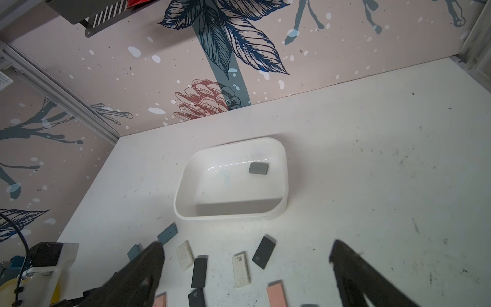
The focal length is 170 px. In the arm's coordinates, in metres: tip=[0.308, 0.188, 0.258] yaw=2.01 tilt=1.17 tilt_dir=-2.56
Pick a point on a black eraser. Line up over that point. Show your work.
Black eraser: at (266, 246)
Where the gripper would land: (294, 286)
Gap right in the image ~ -0.040 m
Gap up in the image ~ 0.054 m
Image right, in the arm's axes = (cos(yaw), sin(yaw)) = (cos(2.01), sin(2.01)) = (-0.425, 0.905)
Image up, in the arm's axes = (-sin(yaw), cos(yaw)) = (-0.905, -0.425)
Move = gap right * image right + gap up * image up = -0.040 * (-0.425, 0.905) + 0.054 * (-0.905, -0.425) = (-0.032, -0.059) m
Goal = tip + move = (0.308, 0.188) + (-0.032, -0.059) = (0.276, 0.129) m
Length of the move = sqrt((-0.032)**2 + (-0.059)**2) = 0.067 m
Lined up before moving (within 0.02 m)? 0.067 >= 0.02, so no
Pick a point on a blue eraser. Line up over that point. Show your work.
Blue eraser: at (169, 232)
Where the gripper would land: (294, 286)
Gap right in the image ~ -0.266 m
Gap up in the image ~ 0.094 m
Image right, in the arm's axes = (cos(yaw), sin(yaw)) = (cos(2.01), sin(2.01)) = (-0.425, 0.905)
Image up, in the arm's axes = (-sin(yaw), cos(yaw)) = (-0.905, -0.425)
Move = gap right * image right + gap up * image up = -0.266 * (-0.425, 0.905) + 0.094 * (-0.905, -0.425) = (0.028, -0.281) m
Goal = tip + move = (0.308, 0.188) + (0.028, -0.281) = (0.336, -0.093) m
Length of the move = sqrt(0.028**2 + (-0.281)**2) = 0.282 m
Lined up before moving (within 0.02 m)? 0.282 >= 0.02, so no
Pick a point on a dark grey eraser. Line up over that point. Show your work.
Dark grey eraser: at (258, 167)
Where the gripper would land: (294, 286)
Gap right in the image ~ -0.049 m
Gap up in the image ~ 0.216 m
Image right, in the arm's axes = (cos(yaw), sin(yaw)) = (cos(2.01), sin(2.01)) = (-0.425, 0.905)
Image up, in the arm's axes = (-sin(yaw), cos(yaw)) = (-0.905, -0.425)
Move = gap right * image right + gap up * image up = -0.049 * (-0.425, 0.905) + 0.216 * (-0.905, -0.425) = (-0.175, -0.136) m
Goal = tip + move = (0.308, 0.188) + (-0.175, -0.136) = (0.133, 0.052) m
Length of the move = sqrt((-0.175)**2 + (-0.136)**2) = 0.222 m
Lined up before moving (within 0.02 m)? 0.222 >= 0.02, so no
